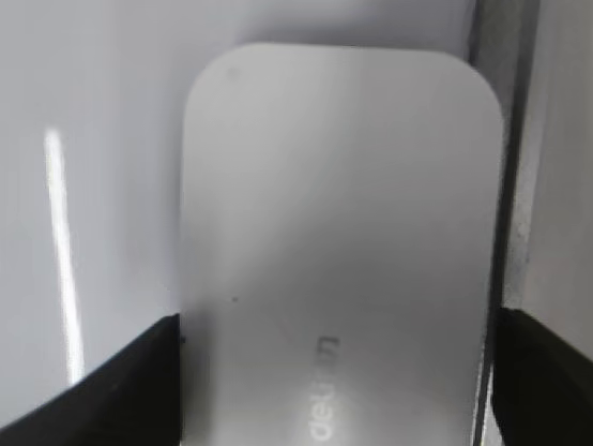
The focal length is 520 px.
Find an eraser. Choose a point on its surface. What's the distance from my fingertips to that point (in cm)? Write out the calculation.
Where the fingertips would meet: pixel (339, 348), depth ≈ 12.1 cm
Eraser: pixel (343, 214), depth ≈ 10.3 cm
Ahead = object depth - fingertip depth = 10.3 - 12.1 = -1.8 cm
Right of the fingertips ≈ 0.1 cm
Down from the fingertips ≈ -3.0 cm
Total distance = sqrt(ahead^2 + right^2 + down^2) = sqrt((-1.8)^2 + 0.1^2 + (-3.0)^2) = 3.5 cm
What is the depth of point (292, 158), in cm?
10.2
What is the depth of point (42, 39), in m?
0.129
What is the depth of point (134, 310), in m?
0.142
